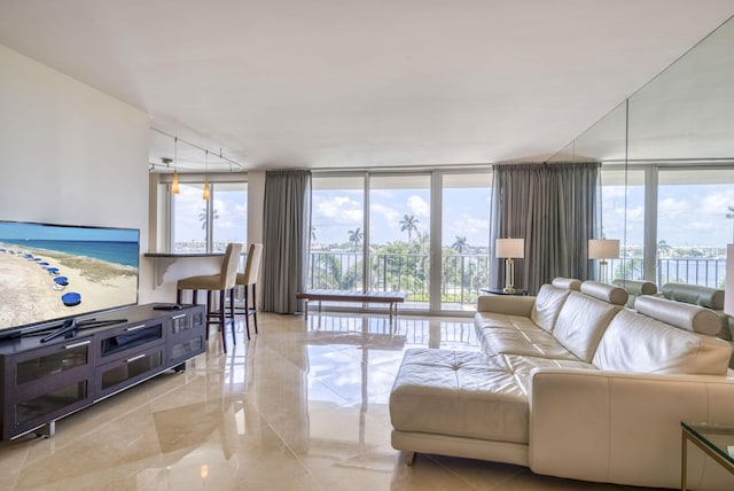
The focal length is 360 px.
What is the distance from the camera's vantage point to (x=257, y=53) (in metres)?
2.40

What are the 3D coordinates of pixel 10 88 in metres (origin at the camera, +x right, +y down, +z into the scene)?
(-2.46, -1.08, 2.46)

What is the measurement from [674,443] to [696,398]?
8.5 inches

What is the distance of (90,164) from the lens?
9.96 ft

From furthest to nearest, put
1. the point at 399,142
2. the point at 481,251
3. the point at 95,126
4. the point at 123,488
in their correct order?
the point at 481,251
the point at 399,142
the point at 95,126
the point at 123,488

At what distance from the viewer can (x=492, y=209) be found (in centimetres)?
552

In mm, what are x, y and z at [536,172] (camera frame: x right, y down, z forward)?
(2523, -1086, 5332)

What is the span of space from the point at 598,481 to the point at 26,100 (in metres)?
4.18

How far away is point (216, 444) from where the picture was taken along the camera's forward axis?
2045 mm

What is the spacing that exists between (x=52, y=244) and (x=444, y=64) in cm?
293

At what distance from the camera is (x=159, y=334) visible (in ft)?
9.62

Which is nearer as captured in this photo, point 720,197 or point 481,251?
point 720,197

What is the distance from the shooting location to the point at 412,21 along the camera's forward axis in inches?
80.0

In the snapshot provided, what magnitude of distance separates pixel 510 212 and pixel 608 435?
13.8 feet

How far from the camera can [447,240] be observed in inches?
232

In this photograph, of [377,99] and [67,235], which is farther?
[377,99]

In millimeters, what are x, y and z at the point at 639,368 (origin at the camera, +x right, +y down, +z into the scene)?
(1413, 640, 1854)

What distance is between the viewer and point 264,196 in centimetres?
611

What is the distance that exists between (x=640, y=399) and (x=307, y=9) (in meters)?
2.49

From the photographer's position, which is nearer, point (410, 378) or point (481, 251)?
point (410, 378)

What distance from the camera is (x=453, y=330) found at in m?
4.80

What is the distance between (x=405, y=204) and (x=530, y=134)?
7.75 ft

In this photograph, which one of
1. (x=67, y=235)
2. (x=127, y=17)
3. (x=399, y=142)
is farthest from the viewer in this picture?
(x=399, y=142)
